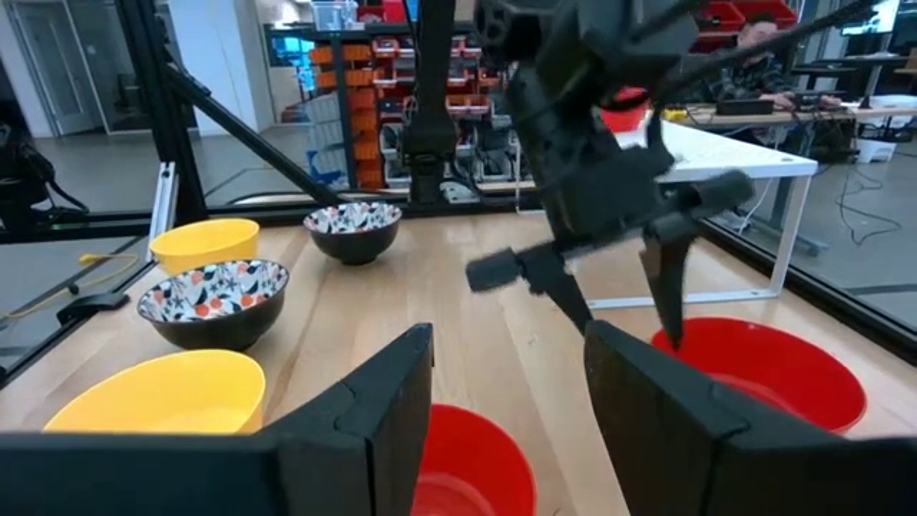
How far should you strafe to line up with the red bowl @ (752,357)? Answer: 0.200 meters to the right
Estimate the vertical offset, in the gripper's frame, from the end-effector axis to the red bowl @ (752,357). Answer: 0.127 meters down
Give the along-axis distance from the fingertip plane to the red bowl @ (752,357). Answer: 0.194 meters
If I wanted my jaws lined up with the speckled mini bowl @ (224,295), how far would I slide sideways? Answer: 0.238 meters to the left
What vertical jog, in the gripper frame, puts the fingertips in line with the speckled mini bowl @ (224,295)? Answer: 0.131 meters down
